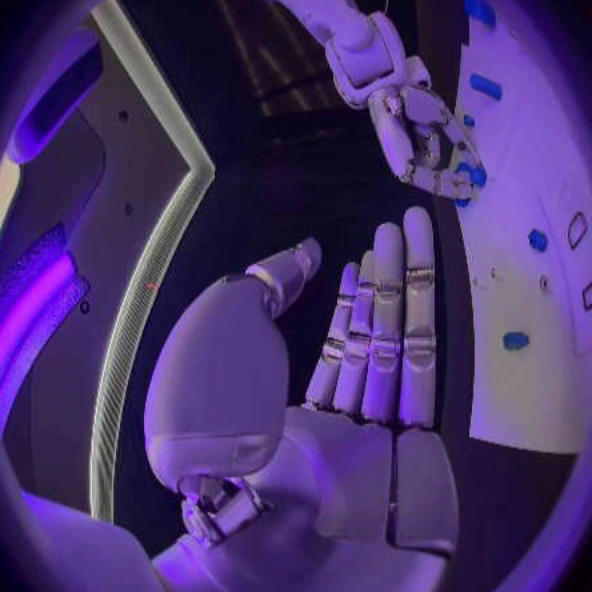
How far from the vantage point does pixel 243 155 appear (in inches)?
50.22

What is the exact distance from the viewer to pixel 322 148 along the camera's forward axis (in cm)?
99.5

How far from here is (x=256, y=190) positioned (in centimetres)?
104.2

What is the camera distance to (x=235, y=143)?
3.979 feet

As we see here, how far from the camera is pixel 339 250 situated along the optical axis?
691mm

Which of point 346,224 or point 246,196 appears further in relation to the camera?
point 246,196

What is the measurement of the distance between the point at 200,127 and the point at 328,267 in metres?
1.407

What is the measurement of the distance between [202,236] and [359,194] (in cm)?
95.9

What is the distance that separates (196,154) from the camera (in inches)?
44.76

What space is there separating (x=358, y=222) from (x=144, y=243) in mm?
1303

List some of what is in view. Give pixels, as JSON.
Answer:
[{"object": "blue peg", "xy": [475, 175]}]

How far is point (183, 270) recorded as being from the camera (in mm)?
1002

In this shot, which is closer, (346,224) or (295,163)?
(346,224)

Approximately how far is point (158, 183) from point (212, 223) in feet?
1.676

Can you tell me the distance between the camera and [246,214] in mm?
984

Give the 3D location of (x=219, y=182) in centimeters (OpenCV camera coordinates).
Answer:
(-62.3, -75.0, 128.1)

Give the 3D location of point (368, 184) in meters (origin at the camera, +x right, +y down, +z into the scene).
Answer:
(0.348, -0.431, 0.763)
